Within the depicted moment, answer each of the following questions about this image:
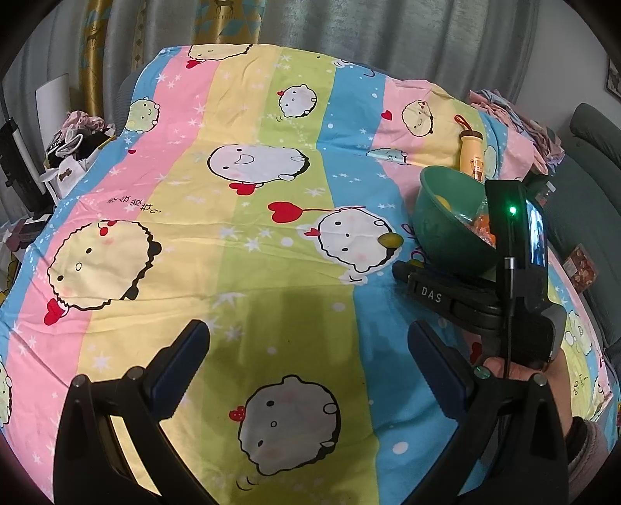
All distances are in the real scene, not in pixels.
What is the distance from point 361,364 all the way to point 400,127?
480 mm

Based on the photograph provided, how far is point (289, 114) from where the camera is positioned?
1.394 ft

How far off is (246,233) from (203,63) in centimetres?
41.7

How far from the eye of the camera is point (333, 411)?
141 mm

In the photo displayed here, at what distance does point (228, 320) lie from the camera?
0.176 m

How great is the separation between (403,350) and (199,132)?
0.491 m

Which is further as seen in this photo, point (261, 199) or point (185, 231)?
point (261, 199)

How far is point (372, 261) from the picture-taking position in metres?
0.250

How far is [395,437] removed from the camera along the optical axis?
12.6 centimetres

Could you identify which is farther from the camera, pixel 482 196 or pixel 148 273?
pixel 482 196

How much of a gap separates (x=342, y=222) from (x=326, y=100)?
1.008 feet

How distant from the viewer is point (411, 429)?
13.0 cm

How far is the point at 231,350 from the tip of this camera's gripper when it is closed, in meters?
0.076

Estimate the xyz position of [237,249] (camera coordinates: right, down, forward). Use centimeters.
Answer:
(-7.3, -0.4, 22.8)

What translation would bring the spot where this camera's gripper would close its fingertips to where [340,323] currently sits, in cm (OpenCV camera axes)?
(2.5, 2.3, 6.3)

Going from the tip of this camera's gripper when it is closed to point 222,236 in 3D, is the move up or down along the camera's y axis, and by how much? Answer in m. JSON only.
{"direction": "up", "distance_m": 0.053}

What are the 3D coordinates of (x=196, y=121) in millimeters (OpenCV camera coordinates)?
(-232, -269, 388)

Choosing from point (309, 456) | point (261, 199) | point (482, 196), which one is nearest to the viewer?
point (309, 456)

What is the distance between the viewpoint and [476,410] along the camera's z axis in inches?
1.82

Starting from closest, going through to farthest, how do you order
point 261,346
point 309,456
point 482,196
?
point 309,456 → point 261,346 → point 482,196

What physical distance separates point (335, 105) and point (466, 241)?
1.265ft

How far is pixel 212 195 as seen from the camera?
0.915ft

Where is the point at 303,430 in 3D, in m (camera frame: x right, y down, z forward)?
(-0.006, 0.118, 0.128)

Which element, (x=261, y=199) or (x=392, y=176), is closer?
(x=261, y=199)

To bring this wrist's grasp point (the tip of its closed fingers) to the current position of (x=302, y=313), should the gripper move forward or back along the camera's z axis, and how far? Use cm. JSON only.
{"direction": "forward", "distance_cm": 6.4}

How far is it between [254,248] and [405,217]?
0.218 metres

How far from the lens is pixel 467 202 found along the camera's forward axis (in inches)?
13.13
